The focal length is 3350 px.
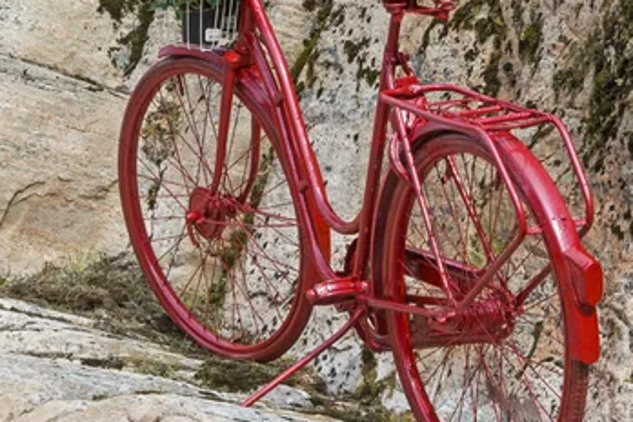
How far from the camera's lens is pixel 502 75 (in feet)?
34.6

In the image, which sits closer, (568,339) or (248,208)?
(568,339)

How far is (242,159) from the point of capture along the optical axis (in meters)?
12.1

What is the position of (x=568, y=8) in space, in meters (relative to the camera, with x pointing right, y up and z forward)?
(0.76, 0.61, 10.10)

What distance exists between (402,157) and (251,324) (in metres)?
3.29

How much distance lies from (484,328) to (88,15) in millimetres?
5108

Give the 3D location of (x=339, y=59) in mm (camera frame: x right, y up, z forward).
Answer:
(80, 534, 11778)

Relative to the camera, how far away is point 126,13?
43.4 ft

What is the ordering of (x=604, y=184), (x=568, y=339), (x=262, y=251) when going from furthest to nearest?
(x=262, y=251), (x=604, y=184), (x=568, y=339)

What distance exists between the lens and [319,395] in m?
10.4

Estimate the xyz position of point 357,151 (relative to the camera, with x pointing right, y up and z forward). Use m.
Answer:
(0.14, 0.20, 11.26)

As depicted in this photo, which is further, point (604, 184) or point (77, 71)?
point (77, 71)

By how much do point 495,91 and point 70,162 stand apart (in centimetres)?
249

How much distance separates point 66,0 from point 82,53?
0.27 meters

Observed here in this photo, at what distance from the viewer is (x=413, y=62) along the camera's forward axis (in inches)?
439

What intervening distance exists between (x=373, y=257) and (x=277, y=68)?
94 cm

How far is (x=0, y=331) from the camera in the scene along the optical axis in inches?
414

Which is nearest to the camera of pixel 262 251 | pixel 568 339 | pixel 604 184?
pixel 568 339

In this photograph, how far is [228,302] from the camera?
11811 millimetres

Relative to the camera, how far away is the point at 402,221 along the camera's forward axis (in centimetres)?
878

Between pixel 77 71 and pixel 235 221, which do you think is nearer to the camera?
pixel 235 221

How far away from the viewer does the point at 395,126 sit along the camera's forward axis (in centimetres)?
860

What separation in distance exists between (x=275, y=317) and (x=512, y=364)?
251 cm
